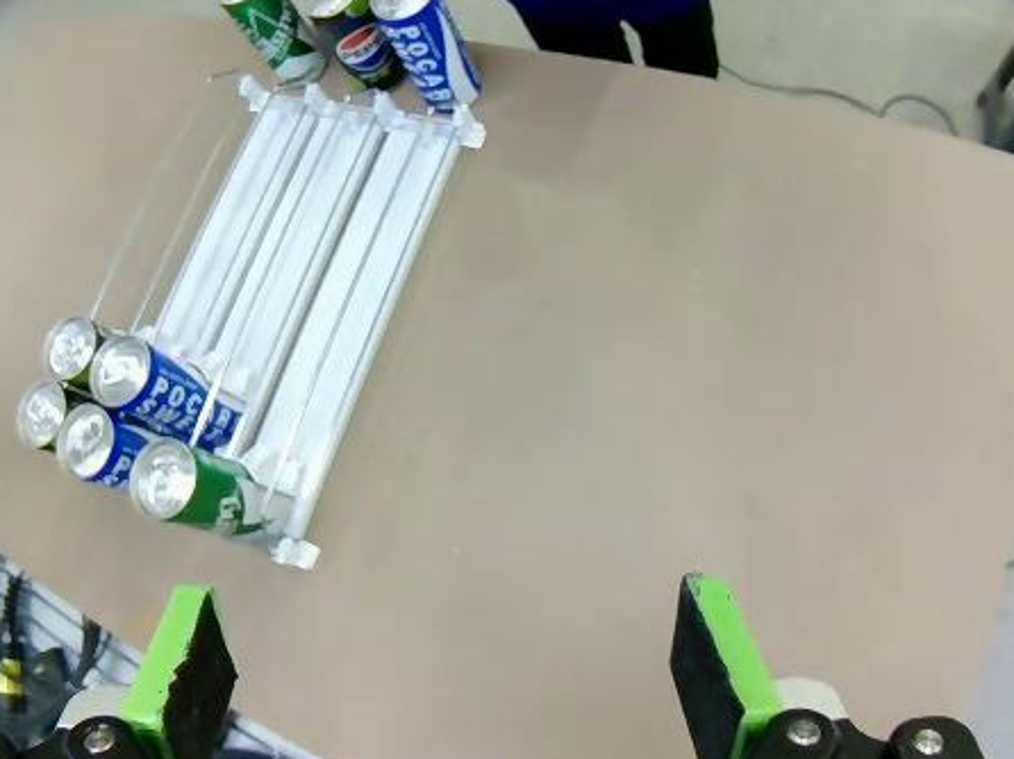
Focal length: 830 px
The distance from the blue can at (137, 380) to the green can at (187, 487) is 8.8 centimetres.
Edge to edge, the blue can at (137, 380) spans 4.9 centimetres.
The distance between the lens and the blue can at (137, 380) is 52.0 centimetres.
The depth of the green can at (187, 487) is 48.2 centimetres.
